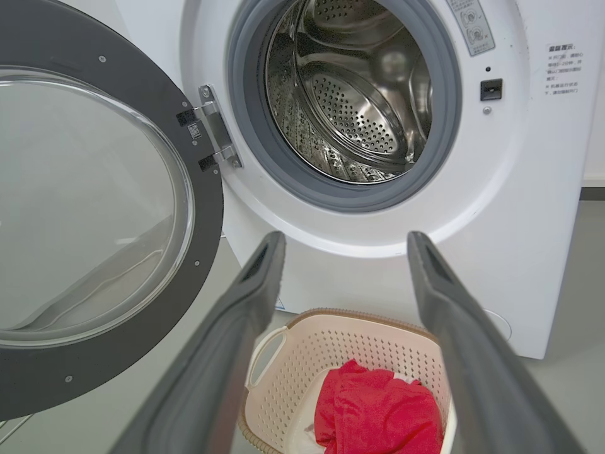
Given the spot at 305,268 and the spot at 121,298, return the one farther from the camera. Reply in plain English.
The farther one is the spot at 305,268.
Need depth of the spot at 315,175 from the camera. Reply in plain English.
About 58.6cm from the camera.
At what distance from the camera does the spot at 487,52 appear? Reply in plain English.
Approximately 30.9cm.
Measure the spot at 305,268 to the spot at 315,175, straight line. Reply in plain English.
I get 19.1cm.
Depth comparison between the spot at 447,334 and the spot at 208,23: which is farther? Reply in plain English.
The spot at 208,23 sits farther back.
